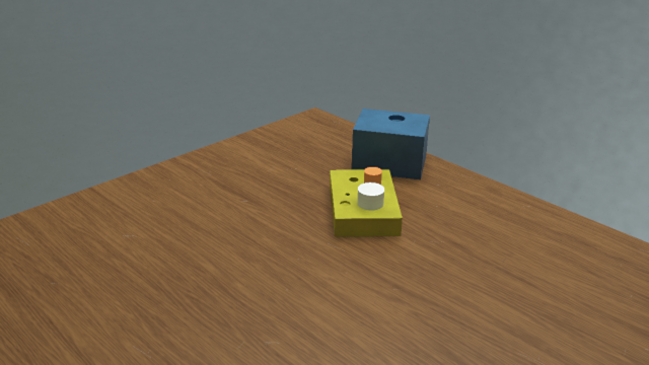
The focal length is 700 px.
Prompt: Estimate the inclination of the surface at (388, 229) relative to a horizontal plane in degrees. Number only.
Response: 90

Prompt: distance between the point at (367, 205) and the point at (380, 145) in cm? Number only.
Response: 14.4

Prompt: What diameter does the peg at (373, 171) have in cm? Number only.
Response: 2.3

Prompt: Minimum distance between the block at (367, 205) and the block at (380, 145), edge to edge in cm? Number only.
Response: 3.0

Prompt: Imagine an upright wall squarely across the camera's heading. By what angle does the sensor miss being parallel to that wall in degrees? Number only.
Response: 28

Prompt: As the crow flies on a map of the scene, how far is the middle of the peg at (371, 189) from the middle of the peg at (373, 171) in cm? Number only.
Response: 4.7

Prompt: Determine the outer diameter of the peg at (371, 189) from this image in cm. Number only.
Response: 3.3

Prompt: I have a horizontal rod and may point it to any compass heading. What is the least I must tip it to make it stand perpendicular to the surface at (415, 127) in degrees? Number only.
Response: 90

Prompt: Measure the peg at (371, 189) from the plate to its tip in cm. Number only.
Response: 2.0

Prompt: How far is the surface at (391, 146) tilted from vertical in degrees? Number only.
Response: 0

